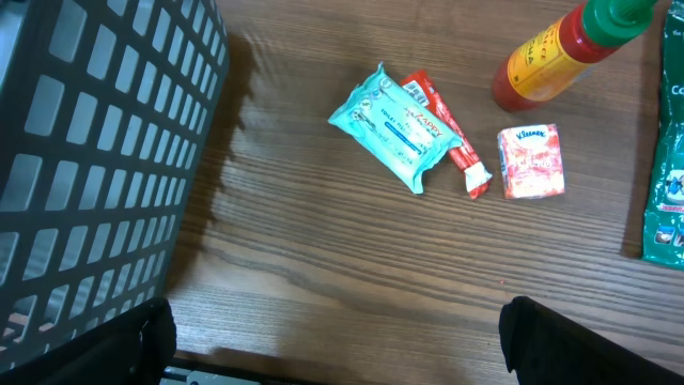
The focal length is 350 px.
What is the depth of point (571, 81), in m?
0.30
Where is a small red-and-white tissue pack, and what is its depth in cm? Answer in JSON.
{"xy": [531, 160], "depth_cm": 35.5}
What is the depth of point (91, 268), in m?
0.22
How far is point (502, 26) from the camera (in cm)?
39.4
